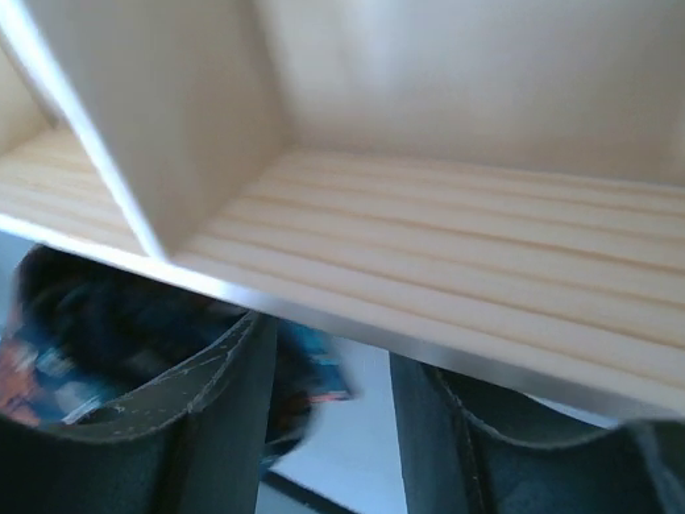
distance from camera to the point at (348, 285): 9.0 cm
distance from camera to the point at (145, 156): 9.6 cm
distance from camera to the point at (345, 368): 20.4 cm
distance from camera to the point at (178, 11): 9.5 cm
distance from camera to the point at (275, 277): 9.5 cm
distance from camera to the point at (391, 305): 8.5 cm
